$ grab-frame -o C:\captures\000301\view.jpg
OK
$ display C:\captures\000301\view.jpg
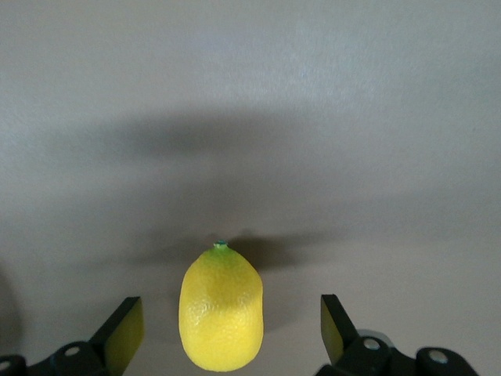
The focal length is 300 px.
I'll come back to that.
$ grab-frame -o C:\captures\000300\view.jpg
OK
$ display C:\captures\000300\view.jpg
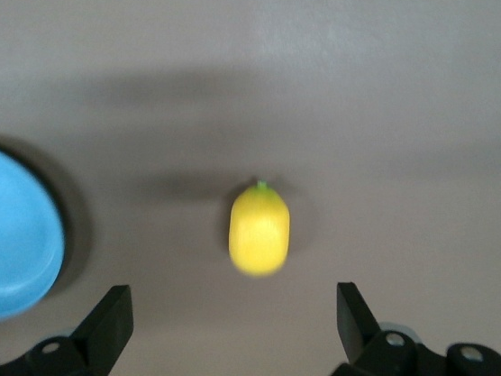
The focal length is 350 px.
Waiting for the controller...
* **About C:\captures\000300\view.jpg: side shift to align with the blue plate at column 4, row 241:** left: 10 in
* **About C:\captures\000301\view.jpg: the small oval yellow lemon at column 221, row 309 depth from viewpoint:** 7 in
